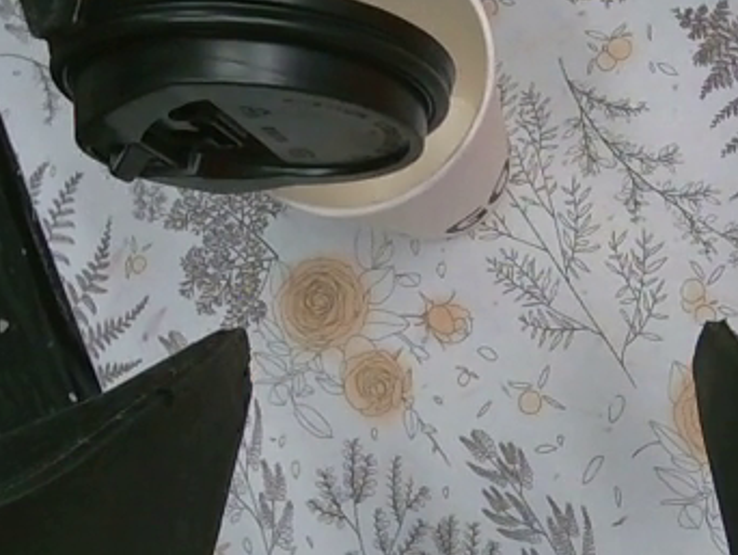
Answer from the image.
how far is it pixel (91, 337) to pixel (559, 80)
Use mm. A rough figure will do.
Answer: Approximately 237 mm.
Report the point-to-point distance between pixel (35, 432) and pixel (357, 532). Use mm. A rough figure will do.
Answer: Approximately 260 mm.
Work out how far pixel (536, 180) is from the camera's viewpoint. Use mm. A rough figure will do.
Answer: Approximately 344 mm.
Range to pixel (529, 404) (mm)? A rough figure will do.
Answer: Approximately 332 mm.
